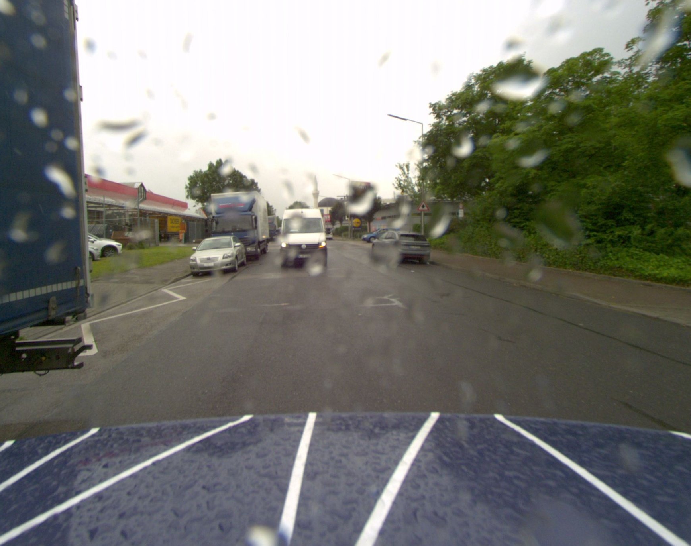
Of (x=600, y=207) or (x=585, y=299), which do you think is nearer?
(x=585, y=299)

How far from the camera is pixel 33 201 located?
2340 mm

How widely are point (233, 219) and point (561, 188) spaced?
1495 cm

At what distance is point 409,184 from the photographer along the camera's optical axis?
41.7 metres

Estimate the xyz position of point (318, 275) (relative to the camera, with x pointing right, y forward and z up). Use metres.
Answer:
(-1.00, 12.78, -0.07)

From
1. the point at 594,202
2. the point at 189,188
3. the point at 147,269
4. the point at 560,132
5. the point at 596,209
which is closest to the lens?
the point at 596,209

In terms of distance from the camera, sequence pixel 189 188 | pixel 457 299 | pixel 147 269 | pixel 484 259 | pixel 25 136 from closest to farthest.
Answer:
pixel 25 136 < pixel 457 299 < pixel 147 269 < pixel 484 259 < pixel 189 188

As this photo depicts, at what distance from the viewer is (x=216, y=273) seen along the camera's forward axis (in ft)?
42.7

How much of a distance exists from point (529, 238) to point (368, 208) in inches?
1369

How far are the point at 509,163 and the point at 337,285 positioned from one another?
926 cm

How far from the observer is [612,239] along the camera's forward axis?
37.3 ft

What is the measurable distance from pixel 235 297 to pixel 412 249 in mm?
9689

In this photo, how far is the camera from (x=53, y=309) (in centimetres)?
258

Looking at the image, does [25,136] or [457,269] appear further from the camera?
[457,269]

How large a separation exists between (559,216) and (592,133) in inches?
165

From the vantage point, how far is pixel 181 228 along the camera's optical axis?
179ft

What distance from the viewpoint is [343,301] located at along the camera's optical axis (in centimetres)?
840

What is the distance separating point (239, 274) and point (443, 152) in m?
13.0

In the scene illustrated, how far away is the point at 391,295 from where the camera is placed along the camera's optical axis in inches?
362

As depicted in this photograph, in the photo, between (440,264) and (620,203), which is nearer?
(620,203)

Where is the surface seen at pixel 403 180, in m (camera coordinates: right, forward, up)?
(6.68, 42.76, 11.04)

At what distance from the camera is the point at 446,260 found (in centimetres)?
1853

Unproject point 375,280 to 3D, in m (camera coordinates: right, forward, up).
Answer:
(0.91, 11.96, -0.19)
